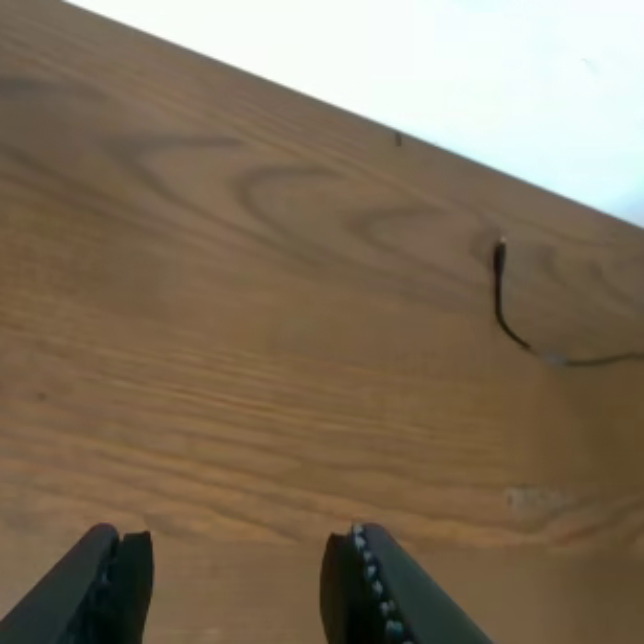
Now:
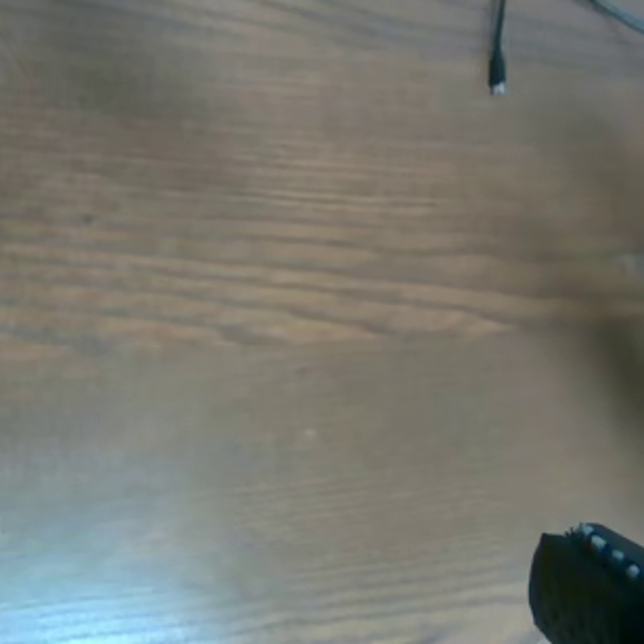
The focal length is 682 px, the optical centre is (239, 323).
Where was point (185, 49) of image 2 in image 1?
[156, 255]
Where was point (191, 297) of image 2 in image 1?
[123, 483]
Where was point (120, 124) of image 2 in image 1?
[87, 313]
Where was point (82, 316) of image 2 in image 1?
[17, 489]
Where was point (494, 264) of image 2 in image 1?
[399, 484]
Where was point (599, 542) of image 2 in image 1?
on the gripper
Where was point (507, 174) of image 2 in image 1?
[418, 404]
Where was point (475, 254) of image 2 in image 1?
[384, 473]
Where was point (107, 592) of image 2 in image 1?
out of view
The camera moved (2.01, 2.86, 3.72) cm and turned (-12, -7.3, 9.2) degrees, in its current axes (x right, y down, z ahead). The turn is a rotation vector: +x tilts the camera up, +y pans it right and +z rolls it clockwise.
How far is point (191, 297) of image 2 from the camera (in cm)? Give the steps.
Match in image 1: (123, 483)
Lens distortion: small
Without the rotation = (123, 483) rotated by (12, 7.3, -9.2) degrees = (228, 346)
Disparity in y = 346 - 297 = 49 px
Pixels from centre = 346 - 323 = 23 px
Depth = (focal length * move down - pixels from centre * move ahead) / disparity = (682 * 2.86 - 23 * 3.72) / 49 = (1950.52 - 85.56) / 49 = 1864.96 / 49 = 38.1 cm
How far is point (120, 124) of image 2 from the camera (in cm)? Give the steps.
Match in image 1: (87, 313)
Lens distortion: small
Without the rotation = (87, 313) rotated by (12, 7.3, -9.2) degrees = (163, 188)
Disparity in y = 188 - 124 = 64 px
Pixels from centre = 188 - 323 = -135 px
Depth = (focal length * move down - pixels from centre * move ahead) / disparity = (682 * 2.86 - (-135) * 3.72) / 64 = (1950.52 - (-502.2)) / 64 = 2452.72 / 64 = 38.3 cm
